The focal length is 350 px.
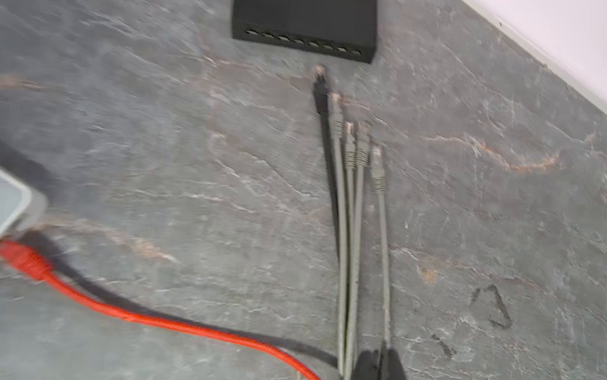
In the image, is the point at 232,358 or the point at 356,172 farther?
the point at 356,172

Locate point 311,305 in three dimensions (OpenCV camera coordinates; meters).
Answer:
(0.010, 0.091, 0.306)

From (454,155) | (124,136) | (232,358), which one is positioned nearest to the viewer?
(232,358)

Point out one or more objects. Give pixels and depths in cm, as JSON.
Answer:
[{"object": "black switch", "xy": [303, 13], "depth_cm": 33.5}]

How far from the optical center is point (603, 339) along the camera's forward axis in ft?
1.055

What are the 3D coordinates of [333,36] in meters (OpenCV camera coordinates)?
(0.032, -0.140, 0.333)

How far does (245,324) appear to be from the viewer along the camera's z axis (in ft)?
0.982

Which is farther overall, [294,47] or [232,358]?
[294,47]

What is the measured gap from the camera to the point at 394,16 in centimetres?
37.8

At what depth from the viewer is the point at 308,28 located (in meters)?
0.332

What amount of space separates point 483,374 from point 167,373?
10.47 inches

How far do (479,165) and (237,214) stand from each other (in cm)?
24.9

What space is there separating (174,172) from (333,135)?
0.139m

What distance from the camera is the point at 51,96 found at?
0.325 metres

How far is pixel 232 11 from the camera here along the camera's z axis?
0.327 m

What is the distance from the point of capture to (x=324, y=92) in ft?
1.101

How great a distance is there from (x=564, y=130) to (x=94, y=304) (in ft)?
1.612

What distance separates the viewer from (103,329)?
29.2 centimetres
